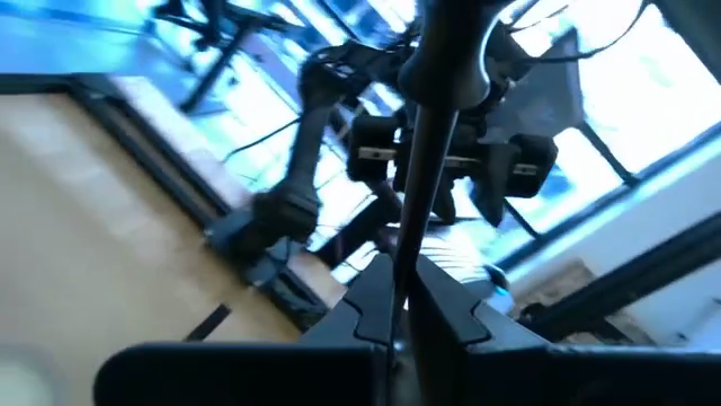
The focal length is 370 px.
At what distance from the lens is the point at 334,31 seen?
3.078 m

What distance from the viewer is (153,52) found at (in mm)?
2357

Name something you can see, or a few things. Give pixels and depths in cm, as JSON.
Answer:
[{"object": "thin stem", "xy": [434, 169], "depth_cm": 7.5}]

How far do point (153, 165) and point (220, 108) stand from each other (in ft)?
6.809

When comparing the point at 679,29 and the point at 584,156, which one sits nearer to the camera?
the point at 679,29

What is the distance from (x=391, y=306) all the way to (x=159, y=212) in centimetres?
56.5

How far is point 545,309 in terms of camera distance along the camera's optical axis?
1.621 feet

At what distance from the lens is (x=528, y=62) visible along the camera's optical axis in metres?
0.372

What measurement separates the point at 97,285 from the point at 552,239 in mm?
3470

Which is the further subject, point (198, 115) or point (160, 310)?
point (198, 115)

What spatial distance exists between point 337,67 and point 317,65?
39 mm

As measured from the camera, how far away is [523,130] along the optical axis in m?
0.985

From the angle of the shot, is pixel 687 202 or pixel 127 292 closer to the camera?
pixel 127 292

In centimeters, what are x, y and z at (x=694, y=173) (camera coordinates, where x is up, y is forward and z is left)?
(24.2, 262.3, -240.4)

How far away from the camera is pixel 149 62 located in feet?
7.392

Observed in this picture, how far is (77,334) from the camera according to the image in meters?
0.373

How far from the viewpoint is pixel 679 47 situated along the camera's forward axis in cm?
265.5

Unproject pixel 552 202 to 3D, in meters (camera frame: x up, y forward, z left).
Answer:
(0.036, 3.262, -1.695)
